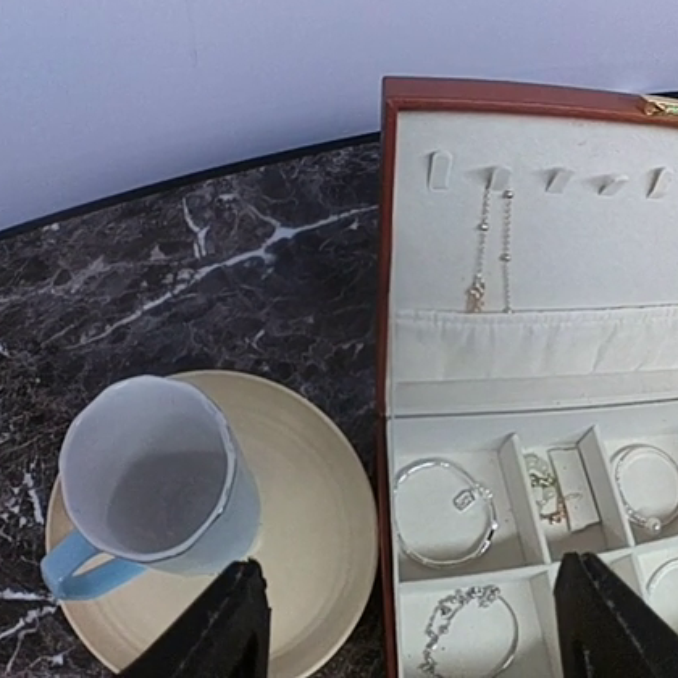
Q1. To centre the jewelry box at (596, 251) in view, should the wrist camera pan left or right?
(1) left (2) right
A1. (2) right

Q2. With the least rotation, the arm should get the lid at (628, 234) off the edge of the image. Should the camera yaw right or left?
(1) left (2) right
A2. (1) left

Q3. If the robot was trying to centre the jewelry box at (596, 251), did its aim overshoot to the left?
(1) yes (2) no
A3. (1) yes

